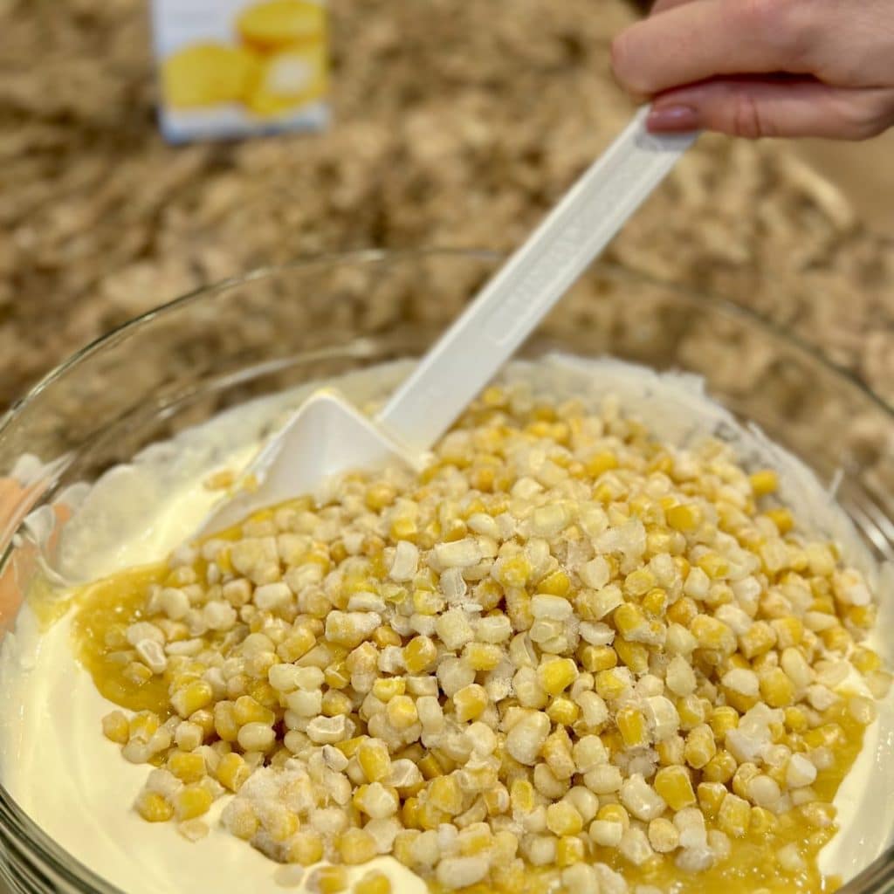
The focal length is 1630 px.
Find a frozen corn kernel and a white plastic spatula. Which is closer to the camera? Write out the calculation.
Frozen corn kernel: at (527, 737), depth ≈ 38.0 cm
White plastic spatula: at (467, 340), depth ≈ 45.8 cm
Compare the depths: 38.0 < 45.8
Closer to the camera: frozen corn kernel
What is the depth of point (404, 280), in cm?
54.7
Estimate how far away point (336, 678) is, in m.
0.393
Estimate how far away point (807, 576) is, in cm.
44.3
